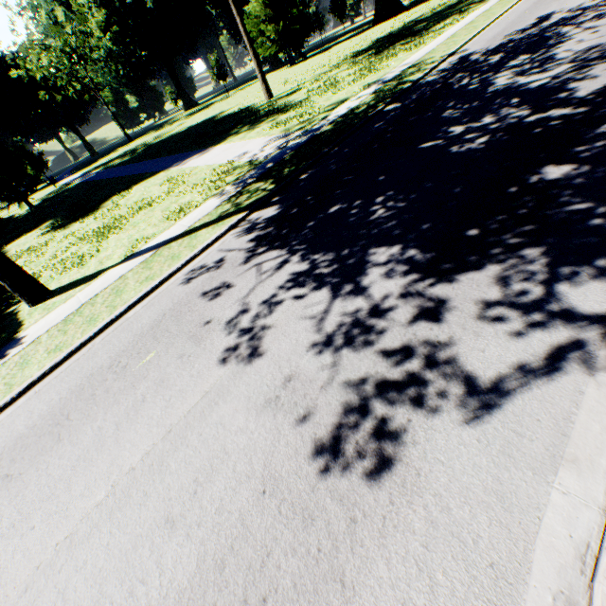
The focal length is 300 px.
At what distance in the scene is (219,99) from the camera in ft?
185

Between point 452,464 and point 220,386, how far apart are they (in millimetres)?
3283

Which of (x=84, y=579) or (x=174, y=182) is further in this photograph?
(x=174, y=182)

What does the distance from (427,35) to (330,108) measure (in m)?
13.5

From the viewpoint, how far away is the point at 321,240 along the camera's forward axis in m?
6.80

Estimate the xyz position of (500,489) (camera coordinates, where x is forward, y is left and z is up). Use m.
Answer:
(2.69, -1.75, -1.65)

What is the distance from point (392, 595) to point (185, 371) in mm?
4143

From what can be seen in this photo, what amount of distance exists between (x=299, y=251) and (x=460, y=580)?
5.71 metres

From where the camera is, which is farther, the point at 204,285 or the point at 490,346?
the point at 204,285

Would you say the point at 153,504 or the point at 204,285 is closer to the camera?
the point at 153,504

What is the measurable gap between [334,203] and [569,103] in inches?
236

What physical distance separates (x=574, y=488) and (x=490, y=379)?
111 cm

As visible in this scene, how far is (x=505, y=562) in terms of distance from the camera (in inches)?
93.0

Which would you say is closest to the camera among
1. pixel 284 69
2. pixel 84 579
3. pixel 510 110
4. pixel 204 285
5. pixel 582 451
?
pixel 582 451

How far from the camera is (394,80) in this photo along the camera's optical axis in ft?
50.3

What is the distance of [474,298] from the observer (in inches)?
166

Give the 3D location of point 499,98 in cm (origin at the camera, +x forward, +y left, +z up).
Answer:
(898, -582, 605)

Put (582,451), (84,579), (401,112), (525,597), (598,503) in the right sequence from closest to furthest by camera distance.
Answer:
(525,597), (598,503), (582,451), (84,579), (401,112)

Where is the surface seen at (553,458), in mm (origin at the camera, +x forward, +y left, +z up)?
(2707, -2238, -1392)

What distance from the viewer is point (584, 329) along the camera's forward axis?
3404 mm

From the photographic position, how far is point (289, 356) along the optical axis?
15.3 feet

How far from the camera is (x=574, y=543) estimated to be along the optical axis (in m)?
2.31

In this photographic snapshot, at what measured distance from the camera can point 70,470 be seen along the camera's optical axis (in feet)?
15.1
